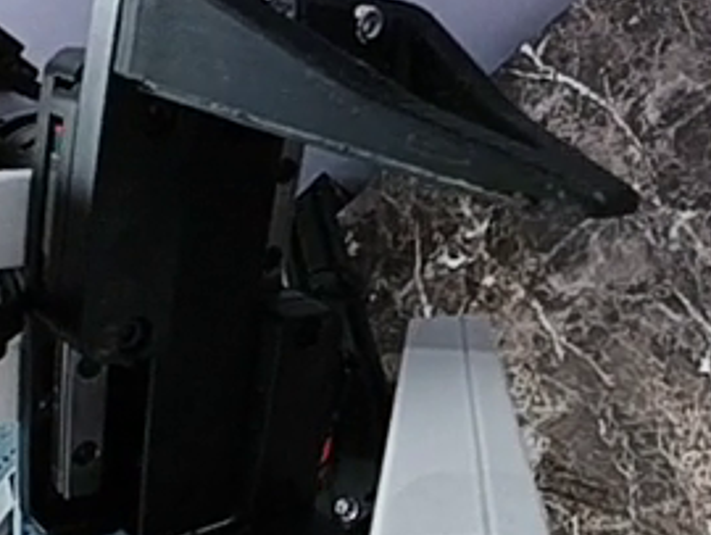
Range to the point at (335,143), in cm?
12.8 centimeters
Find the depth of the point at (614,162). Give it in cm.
50.9 centimeters
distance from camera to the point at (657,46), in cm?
53.0 centimeters
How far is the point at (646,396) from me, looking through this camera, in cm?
42.0 centimeters
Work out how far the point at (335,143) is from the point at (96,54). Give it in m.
0.046 meters
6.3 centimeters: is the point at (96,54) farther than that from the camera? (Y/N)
Y
